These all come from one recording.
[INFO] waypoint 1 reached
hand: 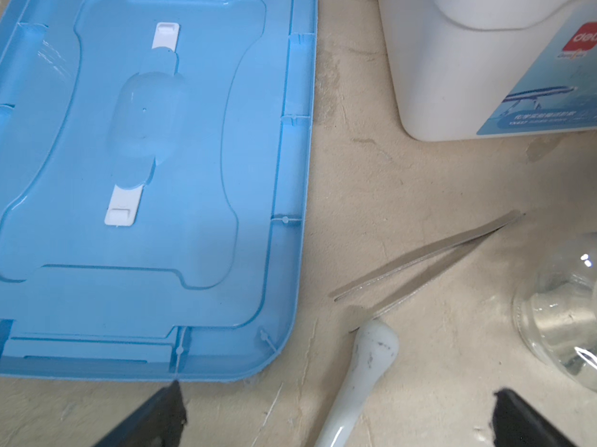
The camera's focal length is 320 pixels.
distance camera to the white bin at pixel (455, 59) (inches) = 6
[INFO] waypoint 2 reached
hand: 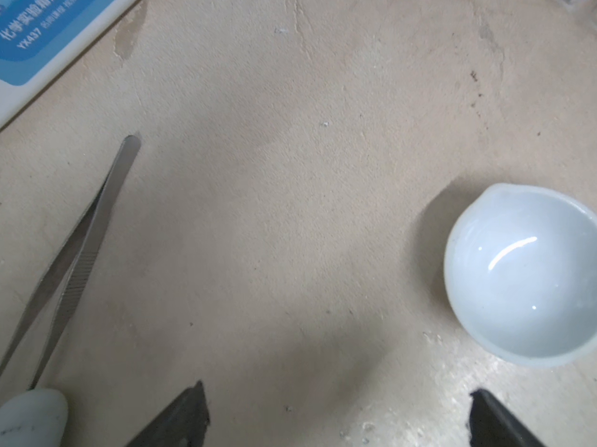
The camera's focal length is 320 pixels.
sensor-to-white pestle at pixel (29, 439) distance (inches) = 6
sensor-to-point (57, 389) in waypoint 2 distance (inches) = 7
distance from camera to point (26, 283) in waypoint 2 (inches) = 7
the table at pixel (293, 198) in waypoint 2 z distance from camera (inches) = 6
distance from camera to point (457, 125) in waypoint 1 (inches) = 8
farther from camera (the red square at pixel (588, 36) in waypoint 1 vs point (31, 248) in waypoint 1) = point (31, 248) in waypoint 1
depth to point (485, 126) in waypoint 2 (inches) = 6
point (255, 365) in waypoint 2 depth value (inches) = 6
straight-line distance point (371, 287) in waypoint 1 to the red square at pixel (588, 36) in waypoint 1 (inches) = 6
